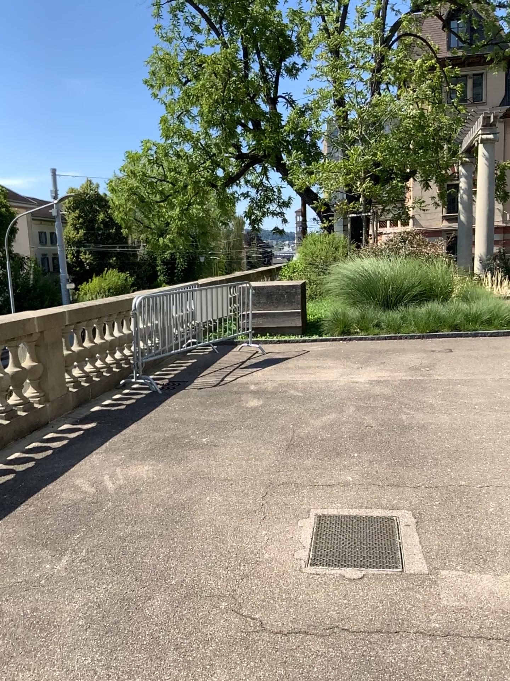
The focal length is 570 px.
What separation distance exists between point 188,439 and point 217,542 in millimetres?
1882

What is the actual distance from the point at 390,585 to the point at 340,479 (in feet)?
3.96

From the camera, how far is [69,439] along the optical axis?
16.3ft

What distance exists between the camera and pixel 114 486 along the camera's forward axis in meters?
3.87

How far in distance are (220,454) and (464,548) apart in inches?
81.5

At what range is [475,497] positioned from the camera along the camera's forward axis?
3268 mm

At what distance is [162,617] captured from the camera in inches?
94.8

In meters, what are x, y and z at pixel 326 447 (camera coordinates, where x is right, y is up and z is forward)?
(0.56, -0.88, 4.36)

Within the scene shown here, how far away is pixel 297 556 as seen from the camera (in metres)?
2.80

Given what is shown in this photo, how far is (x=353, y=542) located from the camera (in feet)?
9.47

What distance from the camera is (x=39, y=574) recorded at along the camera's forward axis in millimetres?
2828

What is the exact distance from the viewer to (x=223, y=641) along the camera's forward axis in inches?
87.4

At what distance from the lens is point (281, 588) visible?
2.55m

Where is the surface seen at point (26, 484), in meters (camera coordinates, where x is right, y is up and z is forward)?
(-1.60, -1.06, 3.98)

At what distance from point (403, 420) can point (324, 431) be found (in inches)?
27.8

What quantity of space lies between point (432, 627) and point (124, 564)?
4.93 ft

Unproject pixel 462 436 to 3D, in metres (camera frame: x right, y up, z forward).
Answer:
(1.59, -0.79, 4.32)
